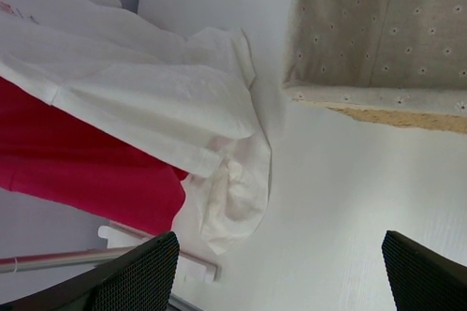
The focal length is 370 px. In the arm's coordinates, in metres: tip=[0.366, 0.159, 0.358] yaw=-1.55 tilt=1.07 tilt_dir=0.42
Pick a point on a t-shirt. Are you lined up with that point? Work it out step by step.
T-shirt: at (73, 181)
Where the gripper would land, going straight down: (451, 220)
Gap right in the picture ~ -0.340 m
Gap up in the picture ~ 0.050 m
Picture right, in the arm's axes = (cos(yaw), sin(yaw)) = (cos(-1.55), sin(-1.55)) = (0.021, -1.000)
Picture up, in the arm's axes = (-sin(yaw), cos(yaw)) = (1.000, 0.021)
Move = gap right * picture right + gap up * picture up = -0.340 * (0.021, -1.000) + 0.050 * (1.000, 0.021) = (0.043, 0.341) m
New position = tip + move = (0.366, 0.159) + (0.043, 0.341) = (0.409, 0.500) m
Distance to move = sqrt(0.043**2 + 0.341**2) = 0.344 m
Lined up (within 0.02 m)? 0.344 >= 0.02, so no
